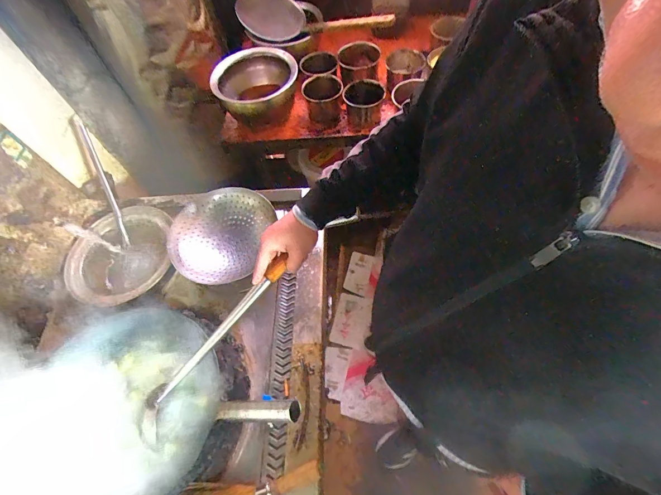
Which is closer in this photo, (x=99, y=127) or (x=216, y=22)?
(x=99, y=127)

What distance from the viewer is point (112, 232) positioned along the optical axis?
3.057 feet

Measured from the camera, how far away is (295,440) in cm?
66.7

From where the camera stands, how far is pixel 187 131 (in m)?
1.38

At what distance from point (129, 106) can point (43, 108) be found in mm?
320

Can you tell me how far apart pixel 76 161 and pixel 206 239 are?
1.709 ft

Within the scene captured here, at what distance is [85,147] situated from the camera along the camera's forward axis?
1.07 m

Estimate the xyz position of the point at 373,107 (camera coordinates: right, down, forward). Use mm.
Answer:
(143, -467, 1112)

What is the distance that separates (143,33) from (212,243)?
68.6 cm

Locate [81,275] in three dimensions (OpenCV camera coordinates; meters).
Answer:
(-0.662, 0.075, 0.887)

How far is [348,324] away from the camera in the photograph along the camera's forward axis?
1546 millimetres

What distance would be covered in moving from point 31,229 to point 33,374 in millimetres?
367

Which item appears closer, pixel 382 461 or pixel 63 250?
pixel 63 250

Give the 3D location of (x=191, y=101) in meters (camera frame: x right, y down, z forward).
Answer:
(-0.514, -0.541, 1.229)

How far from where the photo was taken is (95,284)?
2.963 ft

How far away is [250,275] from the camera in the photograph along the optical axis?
0.85 metres

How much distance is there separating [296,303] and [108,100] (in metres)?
1.00

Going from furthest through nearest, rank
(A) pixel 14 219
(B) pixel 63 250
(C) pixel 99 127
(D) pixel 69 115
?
(C) pixel 99 127 > (D) pixel 69 115 > (B) pixel 63 250 > (A) pixel 14 219

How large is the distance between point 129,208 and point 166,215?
0.373ft

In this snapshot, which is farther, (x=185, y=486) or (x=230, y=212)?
(x=230, y=212)

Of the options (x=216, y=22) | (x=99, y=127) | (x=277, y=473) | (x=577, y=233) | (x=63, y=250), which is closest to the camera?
(x=577, y=233)

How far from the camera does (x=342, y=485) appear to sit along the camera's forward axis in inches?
49.57

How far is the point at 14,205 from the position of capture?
0.78 meters
